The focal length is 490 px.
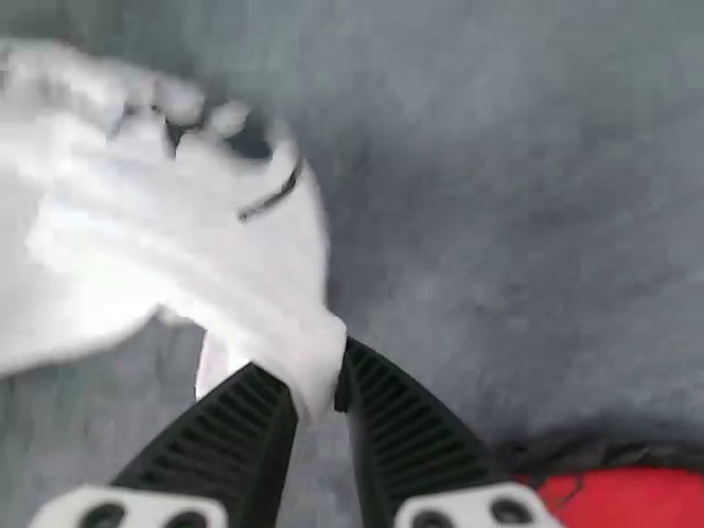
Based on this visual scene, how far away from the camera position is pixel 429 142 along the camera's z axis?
26.3cm

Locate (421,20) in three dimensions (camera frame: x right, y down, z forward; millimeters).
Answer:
(30, -125, 254)

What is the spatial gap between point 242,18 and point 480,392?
23.3 centimetres

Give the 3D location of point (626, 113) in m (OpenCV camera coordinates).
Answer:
(0.145, -0.083, 0.273)

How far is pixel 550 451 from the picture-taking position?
0.28 meters

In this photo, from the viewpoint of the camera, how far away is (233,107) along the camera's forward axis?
0.819ft

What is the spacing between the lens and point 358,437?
104 millimetres

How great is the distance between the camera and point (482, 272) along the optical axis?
27.4 cm

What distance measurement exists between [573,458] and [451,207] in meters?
0.15

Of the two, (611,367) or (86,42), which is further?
(611,367)

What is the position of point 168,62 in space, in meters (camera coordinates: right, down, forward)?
(-0.095, -0.099, 0.244)

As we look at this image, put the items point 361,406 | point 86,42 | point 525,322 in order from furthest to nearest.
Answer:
1. point 525,322
2. point 86,42
3. point 361,406

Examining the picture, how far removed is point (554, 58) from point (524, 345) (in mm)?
156

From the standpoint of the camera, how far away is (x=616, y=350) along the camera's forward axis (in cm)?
28.8

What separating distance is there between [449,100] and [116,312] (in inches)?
7.81

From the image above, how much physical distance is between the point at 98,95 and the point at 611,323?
0.29 metres

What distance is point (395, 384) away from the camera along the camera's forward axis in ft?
0.37

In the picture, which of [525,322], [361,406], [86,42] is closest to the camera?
[361,406]

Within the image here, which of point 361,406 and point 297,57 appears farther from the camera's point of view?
point 297,57

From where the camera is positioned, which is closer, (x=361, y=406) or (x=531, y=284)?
(x=361, y=406)

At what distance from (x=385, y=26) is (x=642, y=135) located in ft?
0.50

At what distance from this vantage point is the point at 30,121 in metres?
0.21

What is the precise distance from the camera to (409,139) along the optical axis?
261 mm
